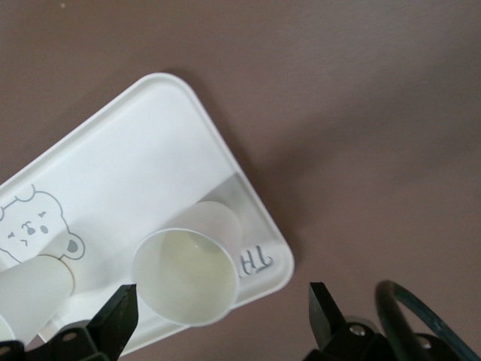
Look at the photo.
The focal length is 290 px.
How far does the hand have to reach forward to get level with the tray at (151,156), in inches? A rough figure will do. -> The tray at (151,156) is 4in ahead.
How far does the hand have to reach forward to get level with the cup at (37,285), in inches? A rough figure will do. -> The cup at (37,285) is 4in ahead.
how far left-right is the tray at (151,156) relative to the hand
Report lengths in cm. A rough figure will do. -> About 7cm left.
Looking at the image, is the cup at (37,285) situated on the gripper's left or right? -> Left, that's it.
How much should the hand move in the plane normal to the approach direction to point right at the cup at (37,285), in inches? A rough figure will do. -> The gripper should go 7in left and 2in down.
